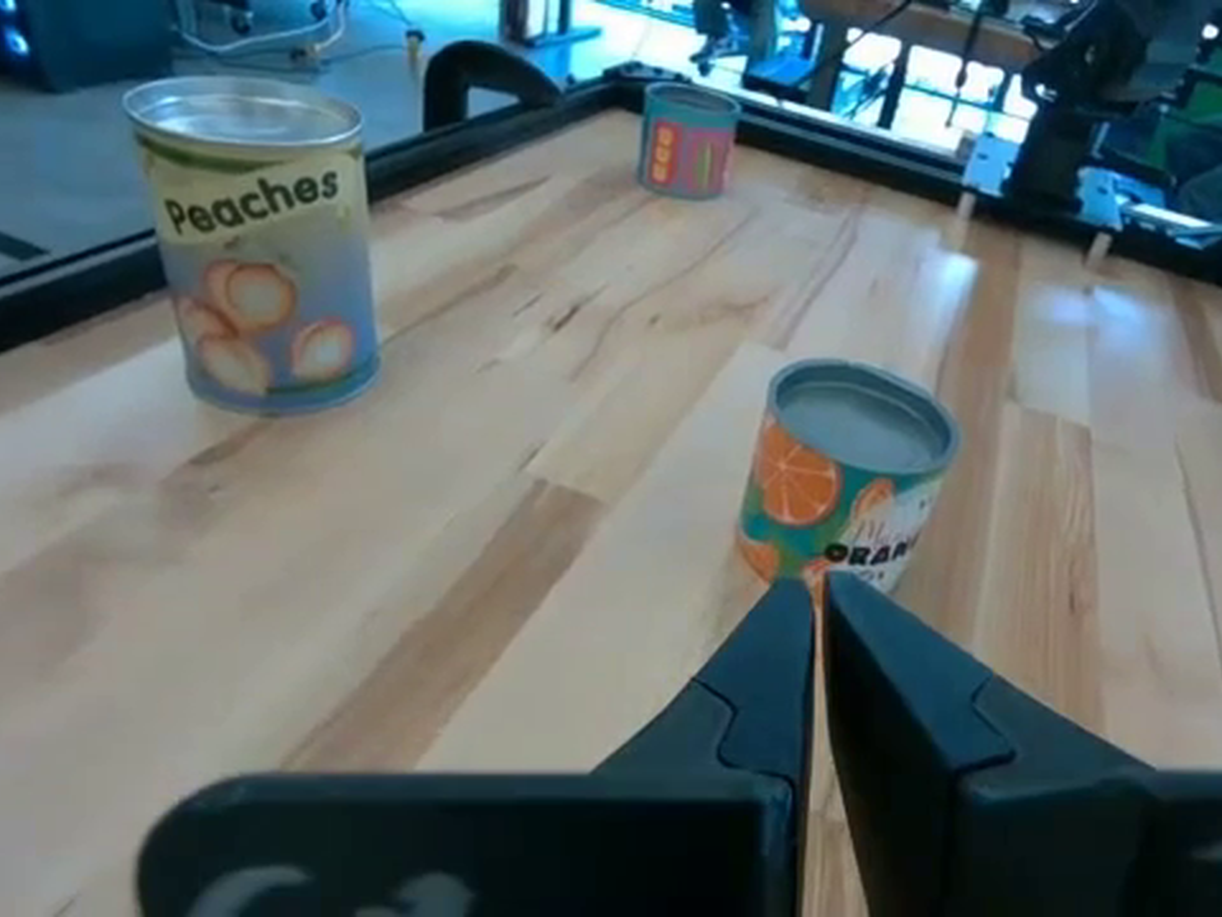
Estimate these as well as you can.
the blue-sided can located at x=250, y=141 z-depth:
9.8 in
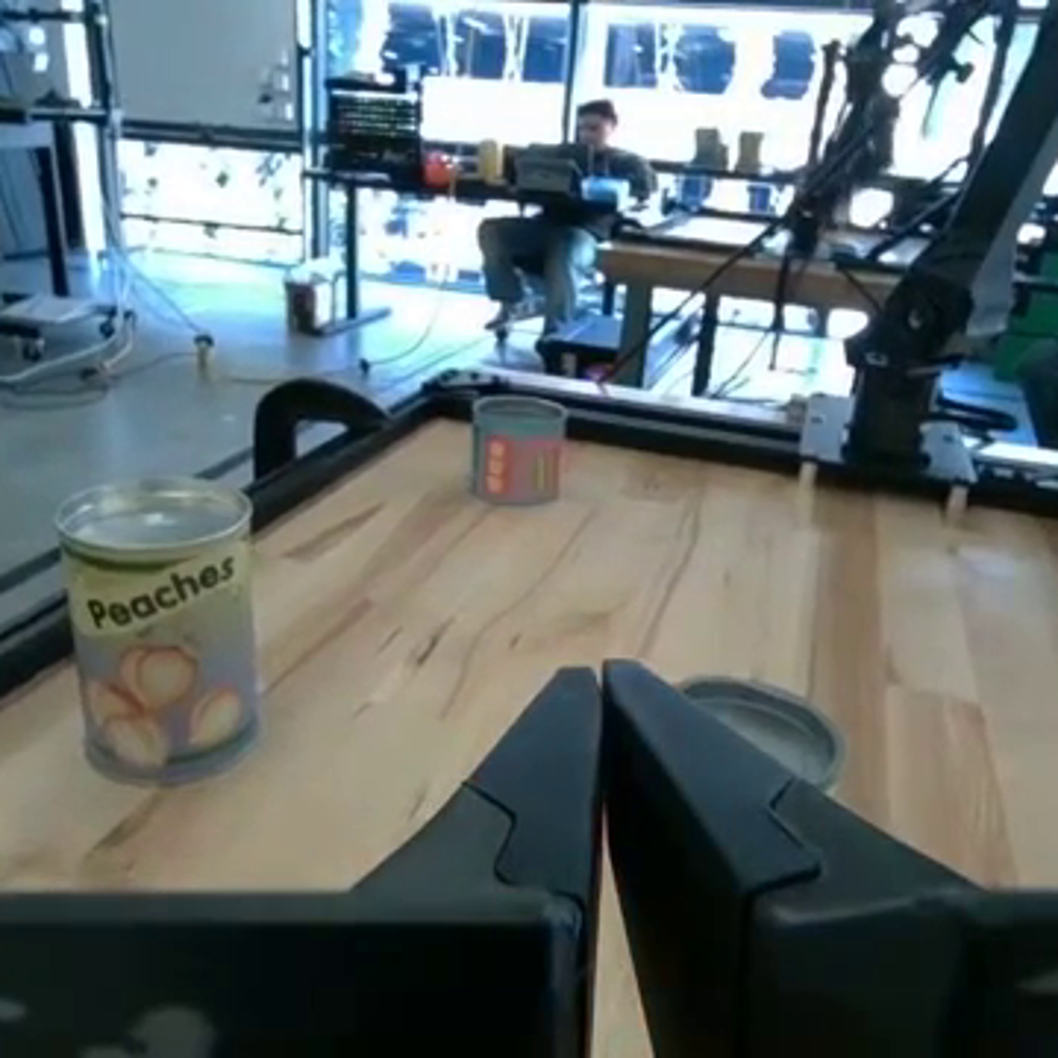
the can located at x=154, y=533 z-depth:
13.2 in
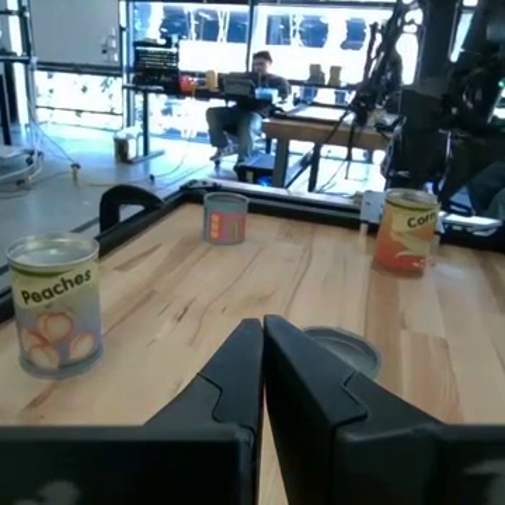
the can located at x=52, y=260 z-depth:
13.3 in
